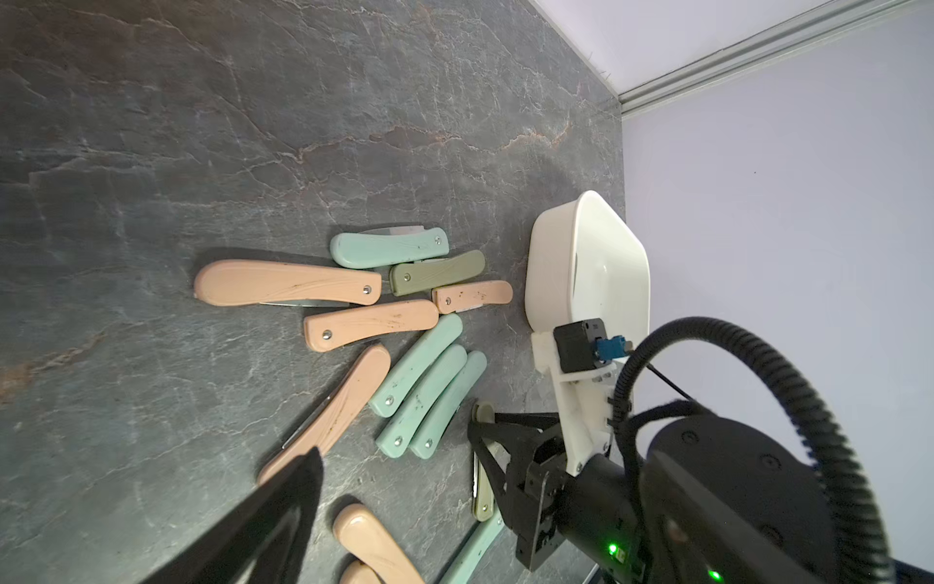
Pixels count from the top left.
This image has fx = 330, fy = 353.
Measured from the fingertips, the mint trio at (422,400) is 161 mm away.
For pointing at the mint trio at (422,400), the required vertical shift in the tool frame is down.
